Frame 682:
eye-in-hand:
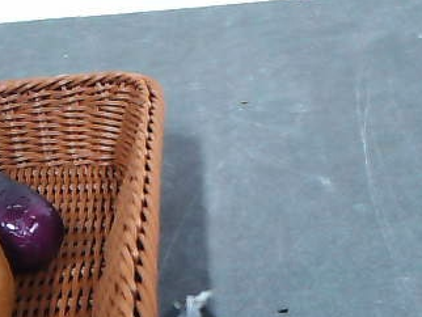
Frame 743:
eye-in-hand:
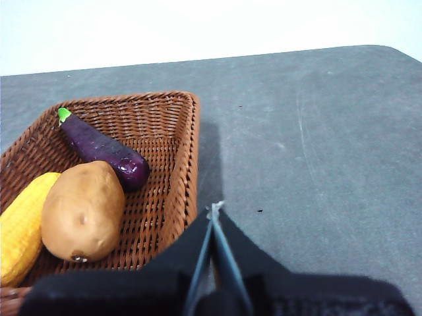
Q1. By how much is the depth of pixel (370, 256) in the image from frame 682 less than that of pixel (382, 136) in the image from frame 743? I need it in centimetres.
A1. 6.2 cm.

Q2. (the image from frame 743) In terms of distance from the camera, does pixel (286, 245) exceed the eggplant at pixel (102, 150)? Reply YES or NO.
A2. NO.

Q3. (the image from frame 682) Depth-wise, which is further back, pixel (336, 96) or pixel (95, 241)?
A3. Pixel (336, 96).

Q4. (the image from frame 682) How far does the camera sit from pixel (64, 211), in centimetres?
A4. 35.6 cm.

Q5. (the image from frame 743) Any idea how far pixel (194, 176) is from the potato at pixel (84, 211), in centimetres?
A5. 8.7 cm.

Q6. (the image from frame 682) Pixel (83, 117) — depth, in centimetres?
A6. 39.3 cm.

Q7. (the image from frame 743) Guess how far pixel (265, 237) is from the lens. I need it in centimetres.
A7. 26.5 cm.

